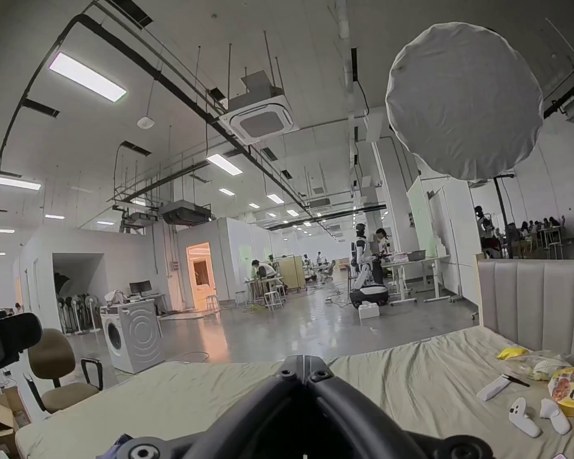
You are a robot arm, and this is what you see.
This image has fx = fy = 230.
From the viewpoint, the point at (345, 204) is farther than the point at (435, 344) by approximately 23.6 feet.
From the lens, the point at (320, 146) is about 25.4 feet away.
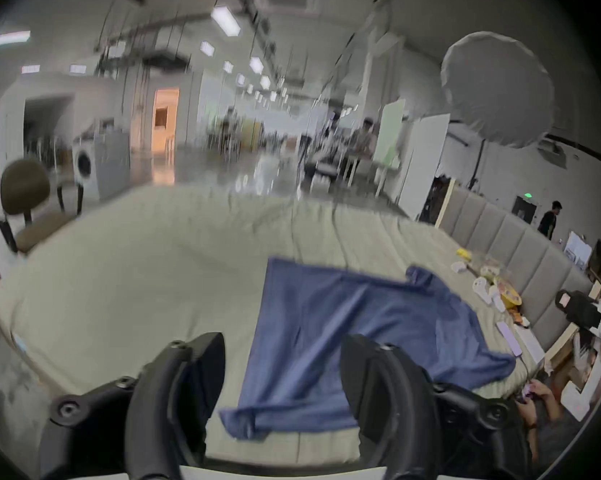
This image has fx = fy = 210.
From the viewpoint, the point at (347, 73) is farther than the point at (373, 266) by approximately 16.2 feet.
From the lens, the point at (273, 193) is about 9.9 feet away.
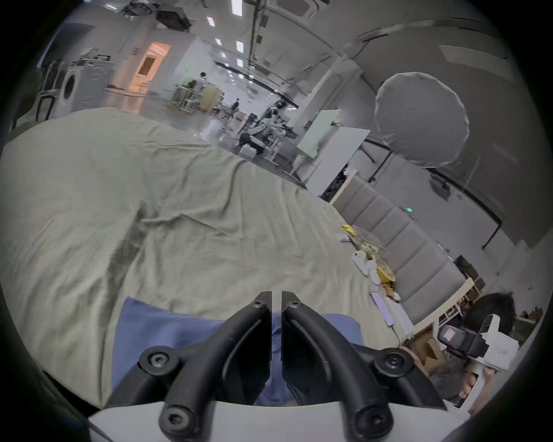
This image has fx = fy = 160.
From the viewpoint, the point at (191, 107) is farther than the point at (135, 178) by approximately 12.4 feet.
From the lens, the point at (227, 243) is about 1.1 feet away.
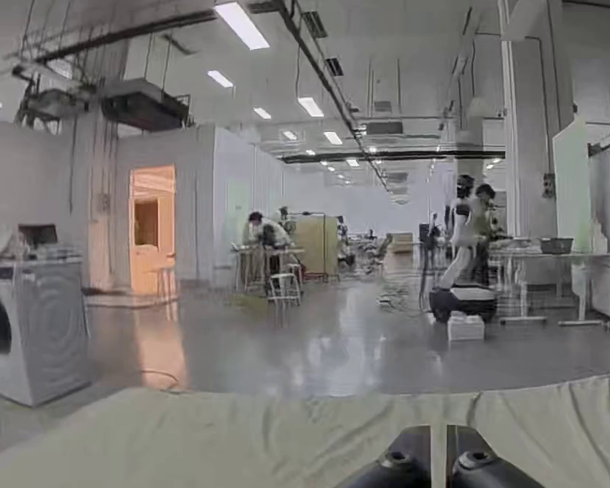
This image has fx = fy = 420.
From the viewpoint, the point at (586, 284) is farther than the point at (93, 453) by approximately 9.5 feet.
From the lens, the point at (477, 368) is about 8.8 feet away.
